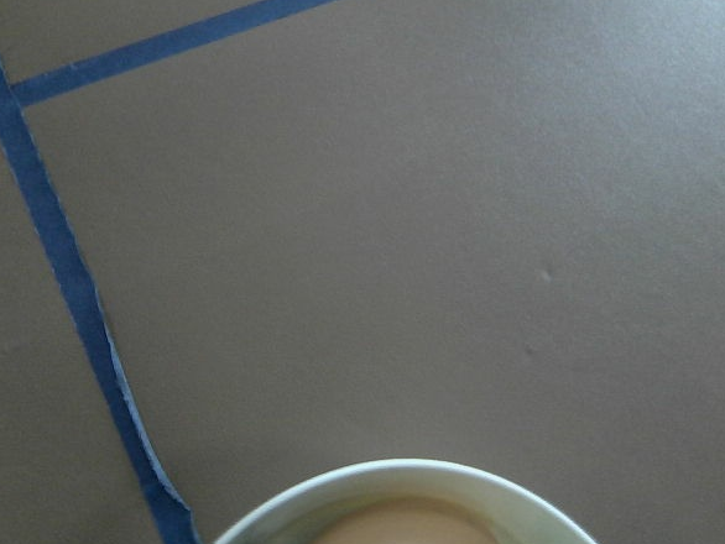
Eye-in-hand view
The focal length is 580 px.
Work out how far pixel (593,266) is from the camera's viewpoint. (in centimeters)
It's 20.6 centimeters away.
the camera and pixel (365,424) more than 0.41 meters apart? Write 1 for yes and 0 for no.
0
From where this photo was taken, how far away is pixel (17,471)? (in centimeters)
It's about 16.1 centimeters away.
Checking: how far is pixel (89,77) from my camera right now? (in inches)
7.8 inches or so.
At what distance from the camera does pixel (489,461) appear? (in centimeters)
Around 18.1 centimeters.
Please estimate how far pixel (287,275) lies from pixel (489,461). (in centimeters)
Somewhere around 8.7 centimeters.
